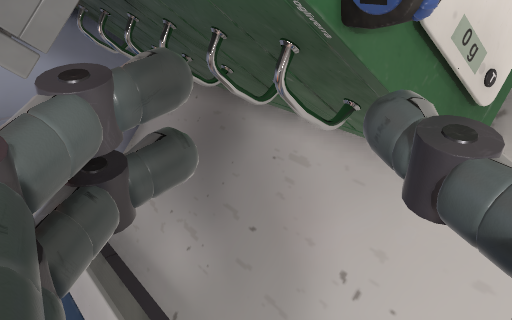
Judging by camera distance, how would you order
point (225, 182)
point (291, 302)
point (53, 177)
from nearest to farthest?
1. point (53, 177)
2. point (291, 302)
3. point (225, 182)

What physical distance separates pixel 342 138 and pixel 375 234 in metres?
0.162

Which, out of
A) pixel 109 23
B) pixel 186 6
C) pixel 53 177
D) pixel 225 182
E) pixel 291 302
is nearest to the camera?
pixel 53 177

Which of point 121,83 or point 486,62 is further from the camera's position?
point 486,62

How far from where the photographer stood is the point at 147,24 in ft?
2.325

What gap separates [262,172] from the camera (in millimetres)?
777

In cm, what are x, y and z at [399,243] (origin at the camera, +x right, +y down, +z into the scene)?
(17.2, 10.0, 56.9)

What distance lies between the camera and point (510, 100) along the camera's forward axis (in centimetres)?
55.2

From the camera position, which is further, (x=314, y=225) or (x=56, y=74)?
(x=314, y=225)

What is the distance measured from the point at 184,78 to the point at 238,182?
694mm

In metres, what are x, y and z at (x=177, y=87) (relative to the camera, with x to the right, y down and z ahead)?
(-0.019, -0.017, 0.113)

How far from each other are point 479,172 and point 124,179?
0.078 metres

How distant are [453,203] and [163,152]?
70 millimetres

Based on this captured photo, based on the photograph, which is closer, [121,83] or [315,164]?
[121,83]

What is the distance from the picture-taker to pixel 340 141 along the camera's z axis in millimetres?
695

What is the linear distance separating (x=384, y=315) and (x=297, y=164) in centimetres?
26.8

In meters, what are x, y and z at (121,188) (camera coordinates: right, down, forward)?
(-0.032, 0.007, 0.113)

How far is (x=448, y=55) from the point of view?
40.6cm

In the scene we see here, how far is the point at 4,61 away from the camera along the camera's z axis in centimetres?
28.2

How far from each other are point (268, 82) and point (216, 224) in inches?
11.17

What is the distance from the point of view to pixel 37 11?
0.283 metres

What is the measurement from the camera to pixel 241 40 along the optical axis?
505 mm

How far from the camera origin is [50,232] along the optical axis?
0.095 m
